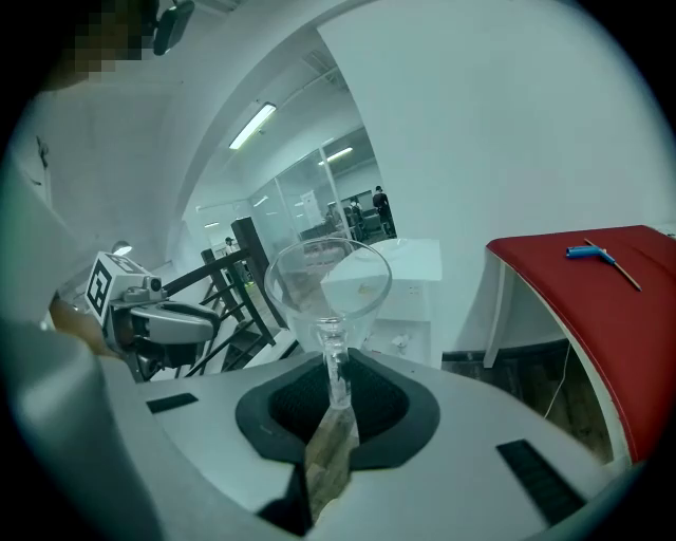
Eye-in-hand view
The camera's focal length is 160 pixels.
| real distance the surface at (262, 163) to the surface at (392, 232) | 351 cm |
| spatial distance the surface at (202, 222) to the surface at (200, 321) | 364 cm |
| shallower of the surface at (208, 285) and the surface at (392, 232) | The surface at (208, 285) |
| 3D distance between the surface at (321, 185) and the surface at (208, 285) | 239 cm |
